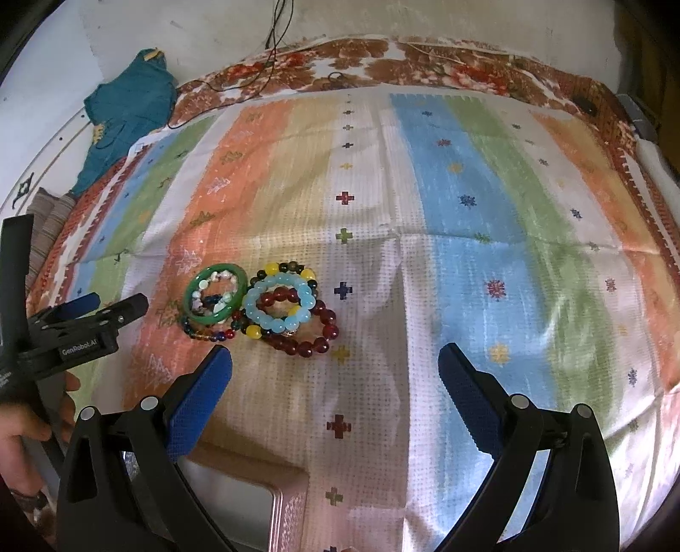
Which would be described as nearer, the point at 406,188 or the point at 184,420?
the point at 184,420

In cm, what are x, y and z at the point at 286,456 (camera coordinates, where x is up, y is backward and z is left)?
(-14.0, -16.7, 4.1)

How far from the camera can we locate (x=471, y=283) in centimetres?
21.3

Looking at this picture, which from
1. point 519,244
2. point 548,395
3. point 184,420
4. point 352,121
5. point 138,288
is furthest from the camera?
point 352,121

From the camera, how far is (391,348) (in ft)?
0.644

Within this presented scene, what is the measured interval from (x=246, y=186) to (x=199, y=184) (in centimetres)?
9.5

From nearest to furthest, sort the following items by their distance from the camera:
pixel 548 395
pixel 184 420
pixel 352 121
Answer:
pixel 184 420 < pixel 548 395 < pixel 352 121

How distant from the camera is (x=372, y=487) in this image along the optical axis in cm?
13.9

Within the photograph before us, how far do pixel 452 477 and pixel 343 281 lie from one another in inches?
7.49

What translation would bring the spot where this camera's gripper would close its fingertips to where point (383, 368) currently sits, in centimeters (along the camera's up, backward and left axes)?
(-3.3, -6.0, -3.2)

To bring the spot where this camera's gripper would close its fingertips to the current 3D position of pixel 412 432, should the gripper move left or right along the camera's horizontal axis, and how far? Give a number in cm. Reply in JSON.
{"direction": "right", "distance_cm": 5.1}

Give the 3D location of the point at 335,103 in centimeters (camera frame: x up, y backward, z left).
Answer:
(33.8, -42.5, 0.7)

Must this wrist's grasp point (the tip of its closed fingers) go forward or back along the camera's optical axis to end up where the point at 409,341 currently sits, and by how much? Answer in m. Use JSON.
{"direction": "forward", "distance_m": 0.068}

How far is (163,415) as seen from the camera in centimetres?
6.0

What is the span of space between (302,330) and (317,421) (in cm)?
7.7

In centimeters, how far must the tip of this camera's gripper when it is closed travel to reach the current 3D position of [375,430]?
8.6

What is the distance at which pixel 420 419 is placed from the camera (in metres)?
0.164

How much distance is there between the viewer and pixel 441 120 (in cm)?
36.4

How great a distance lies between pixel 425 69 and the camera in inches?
18.71

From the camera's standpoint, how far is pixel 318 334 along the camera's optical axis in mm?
213

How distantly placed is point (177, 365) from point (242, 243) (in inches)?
5.84

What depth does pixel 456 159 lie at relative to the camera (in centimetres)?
30.3

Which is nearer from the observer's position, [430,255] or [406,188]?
[430,255]

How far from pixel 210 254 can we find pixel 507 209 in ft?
1.144

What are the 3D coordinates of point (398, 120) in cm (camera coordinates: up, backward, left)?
(25.9, -36.8, -9.7)

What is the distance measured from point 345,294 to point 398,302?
4.5cm

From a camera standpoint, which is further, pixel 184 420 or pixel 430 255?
pixel 430 255
